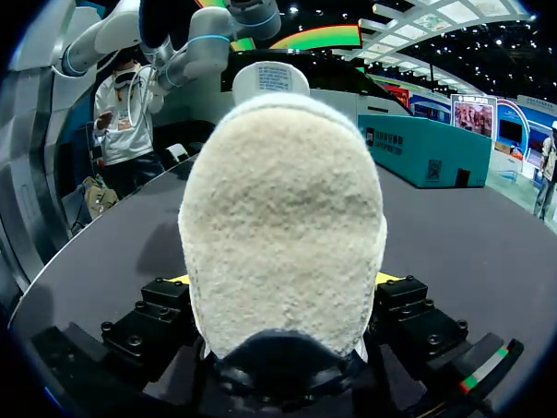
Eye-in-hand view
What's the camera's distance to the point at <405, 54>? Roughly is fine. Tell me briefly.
It's roughly 426 cm from the lens.
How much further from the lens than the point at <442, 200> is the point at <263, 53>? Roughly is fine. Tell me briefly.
The point at <263, 53> is farther by 174 cm.
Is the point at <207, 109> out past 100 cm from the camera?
Yes.
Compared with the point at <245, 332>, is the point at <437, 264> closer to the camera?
No.
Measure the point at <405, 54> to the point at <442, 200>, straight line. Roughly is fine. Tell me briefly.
About 805 cm apart.
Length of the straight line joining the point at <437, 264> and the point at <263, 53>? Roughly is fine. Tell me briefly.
Roughly 283 cm.
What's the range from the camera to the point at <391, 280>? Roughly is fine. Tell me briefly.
The camera is 8 cm from the point at <391, 280>.
